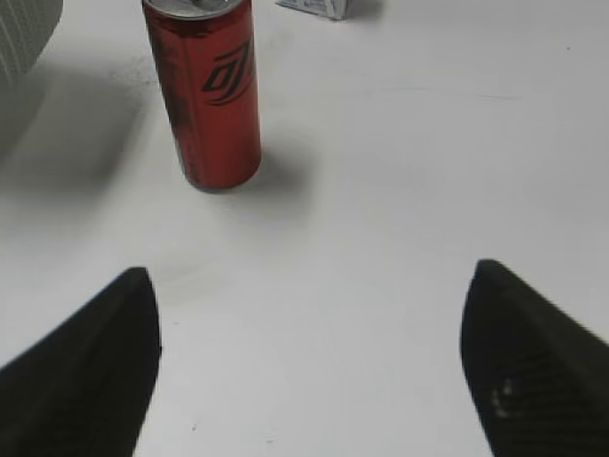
Check whether the distance from the camera to the surface at (106, 408) is below 4 centimetres. no
Check whether the distance from the camera to the surface at (131, 139) is below 60 centimetres. yes
Check whether the distance from the camera to the surface at (88, 225) is below 20 centimetres. no
Check whether the distance from the camera to the surface at (45, 157) is below 100 centimetres. yes
Check whether the distance from the camera to the surface at (556, 263) is below 20 centimetres. no
Check whether the distance from the camera to the surface at (462, 255) is below 20 centimetres. no
